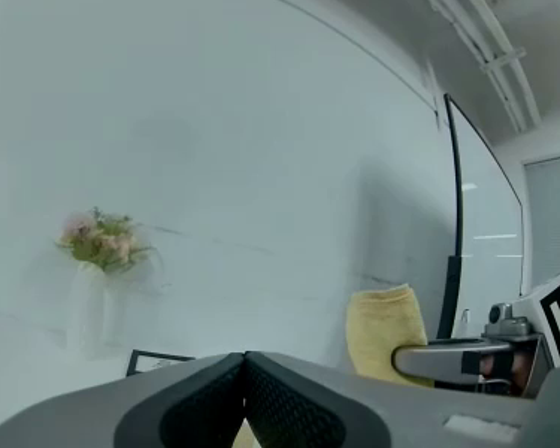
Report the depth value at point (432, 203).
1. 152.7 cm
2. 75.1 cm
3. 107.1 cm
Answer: 3
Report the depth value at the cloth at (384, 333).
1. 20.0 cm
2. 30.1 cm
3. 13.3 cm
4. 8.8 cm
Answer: 1
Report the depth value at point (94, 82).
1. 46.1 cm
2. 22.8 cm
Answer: 1
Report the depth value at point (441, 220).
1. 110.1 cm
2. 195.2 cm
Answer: 1
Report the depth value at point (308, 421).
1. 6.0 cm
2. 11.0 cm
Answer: 1
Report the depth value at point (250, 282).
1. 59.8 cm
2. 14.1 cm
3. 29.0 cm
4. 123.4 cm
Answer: 1
